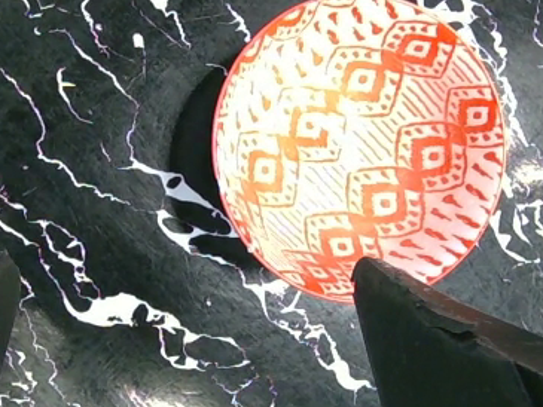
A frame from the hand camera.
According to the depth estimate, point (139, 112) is 10.1 inches from the camera.
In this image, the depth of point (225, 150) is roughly 8.8 inches.
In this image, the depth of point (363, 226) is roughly 10.5 inches.
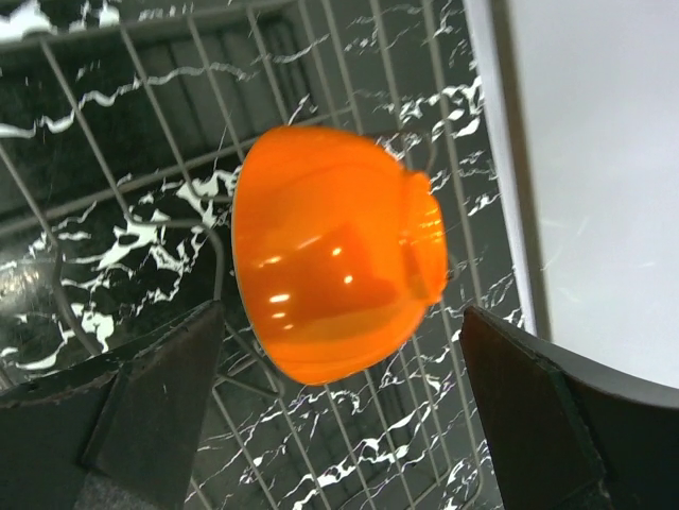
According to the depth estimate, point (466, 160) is 13.2 inches from the camera.
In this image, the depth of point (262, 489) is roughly 10.9 inches.
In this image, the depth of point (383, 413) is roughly 12.9 inches.
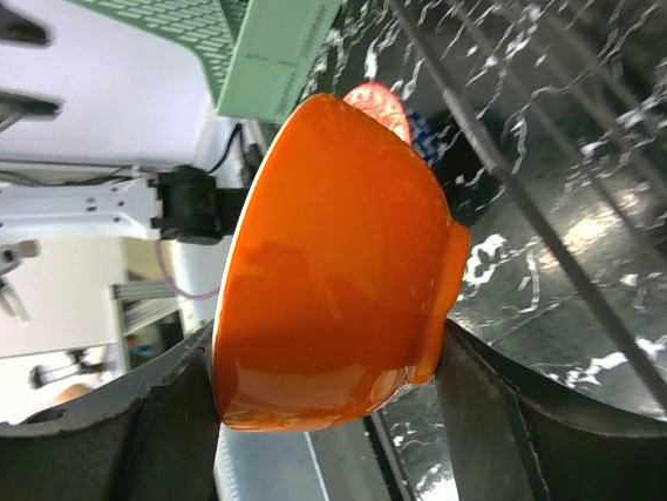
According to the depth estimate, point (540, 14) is 11.1 inches from the camera.
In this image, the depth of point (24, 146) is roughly 30.7 inches.
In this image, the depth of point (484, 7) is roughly 12.5 inches.
